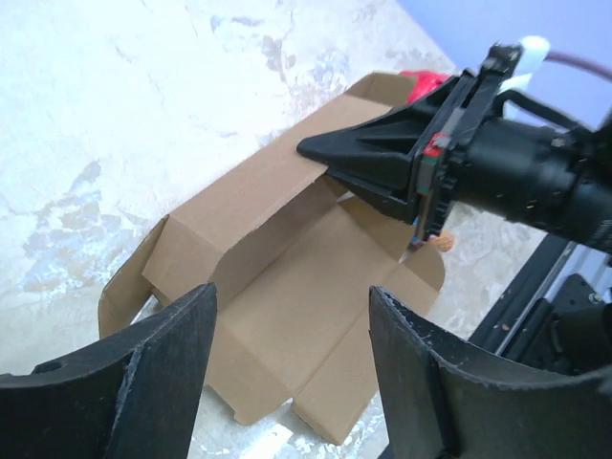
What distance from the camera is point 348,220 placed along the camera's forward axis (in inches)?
15.12

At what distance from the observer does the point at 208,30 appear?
42.2 cm

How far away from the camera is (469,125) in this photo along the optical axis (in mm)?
200

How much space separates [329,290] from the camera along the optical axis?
0.344 metres

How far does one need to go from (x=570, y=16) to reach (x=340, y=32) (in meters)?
0.309

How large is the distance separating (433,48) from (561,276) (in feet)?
1.260

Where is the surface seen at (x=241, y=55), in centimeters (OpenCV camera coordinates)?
(-8.1, -20.2, 42.3)

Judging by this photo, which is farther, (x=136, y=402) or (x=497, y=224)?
(x=497, y=224)

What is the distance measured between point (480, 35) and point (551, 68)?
0.389 ft

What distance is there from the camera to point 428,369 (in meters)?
0.077

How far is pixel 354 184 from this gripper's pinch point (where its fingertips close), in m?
0.109

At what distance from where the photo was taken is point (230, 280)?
0.973ft

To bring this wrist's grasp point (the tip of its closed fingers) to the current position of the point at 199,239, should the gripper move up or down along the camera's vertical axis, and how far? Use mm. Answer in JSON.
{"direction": "up", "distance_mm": 21}

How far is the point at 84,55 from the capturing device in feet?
1.149

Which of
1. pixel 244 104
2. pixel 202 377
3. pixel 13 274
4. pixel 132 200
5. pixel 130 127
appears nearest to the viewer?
pixel 202 377

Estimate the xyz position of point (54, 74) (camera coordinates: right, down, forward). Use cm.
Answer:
(-23.2, -14.3, 33.2)

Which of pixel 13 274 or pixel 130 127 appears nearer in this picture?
pixel 13 274

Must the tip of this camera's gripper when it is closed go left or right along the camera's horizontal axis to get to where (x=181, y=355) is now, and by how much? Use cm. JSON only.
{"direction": "left", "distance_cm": 3.0}

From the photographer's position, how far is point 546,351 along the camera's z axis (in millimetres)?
395

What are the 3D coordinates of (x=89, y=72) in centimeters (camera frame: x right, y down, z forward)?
(-20.9, -15.0, 34.5)

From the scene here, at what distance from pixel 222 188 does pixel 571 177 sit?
0.626 feet

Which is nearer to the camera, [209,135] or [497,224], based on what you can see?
[209,135]

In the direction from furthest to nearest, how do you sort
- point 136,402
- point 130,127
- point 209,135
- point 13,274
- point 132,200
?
1. point 209,135
2. point 130,127
3. point 132,200
4. point 13,274
5. point 136,402

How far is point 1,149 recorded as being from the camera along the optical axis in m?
0.290

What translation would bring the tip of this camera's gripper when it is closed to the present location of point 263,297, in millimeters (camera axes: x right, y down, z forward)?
(-33, 31, 170)

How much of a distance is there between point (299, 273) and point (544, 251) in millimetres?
342

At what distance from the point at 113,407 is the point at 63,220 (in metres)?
0.268
